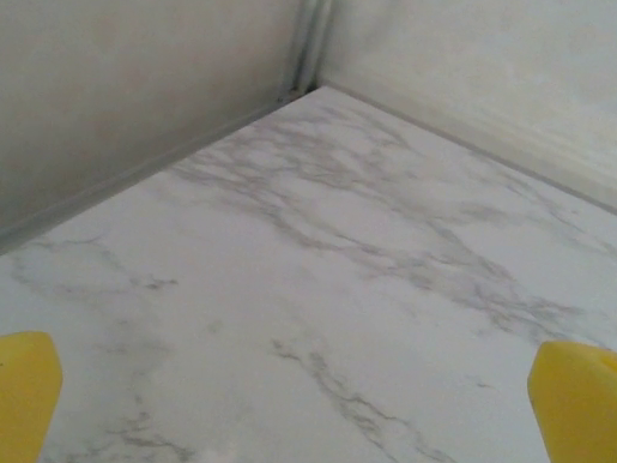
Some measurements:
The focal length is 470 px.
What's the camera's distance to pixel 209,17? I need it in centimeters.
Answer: 36.6 centimeters
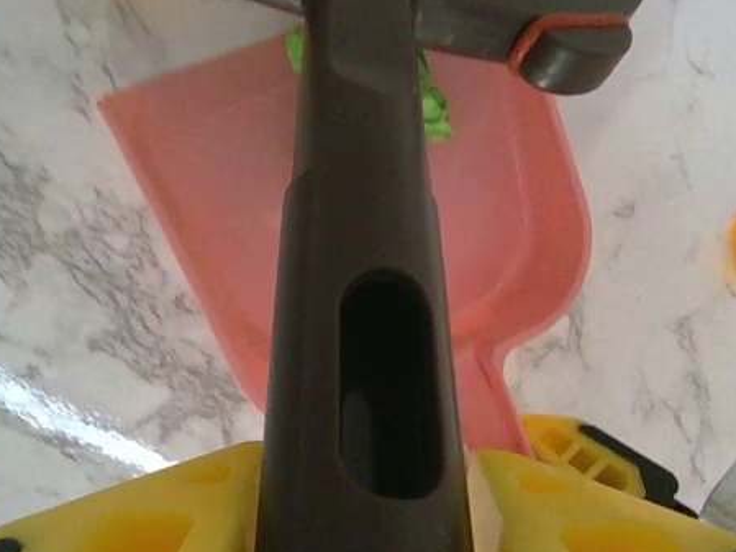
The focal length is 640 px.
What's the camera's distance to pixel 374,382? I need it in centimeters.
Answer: 8.5 centimeters
